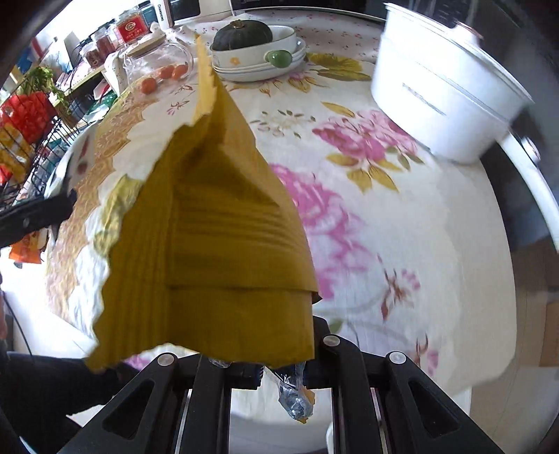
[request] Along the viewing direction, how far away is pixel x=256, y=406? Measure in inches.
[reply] 5.8 inches
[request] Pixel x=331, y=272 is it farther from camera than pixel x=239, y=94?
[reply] no
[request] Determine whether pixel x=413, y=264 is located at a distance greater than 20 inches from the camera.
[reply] no
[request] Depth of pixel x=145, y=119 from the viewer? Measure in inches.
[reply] 11.0 inches
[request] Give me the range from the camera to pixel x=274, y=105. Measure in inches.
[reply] 10.2 inches
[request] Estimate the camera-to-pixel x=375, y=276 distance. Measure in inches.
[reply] 7.1 inches
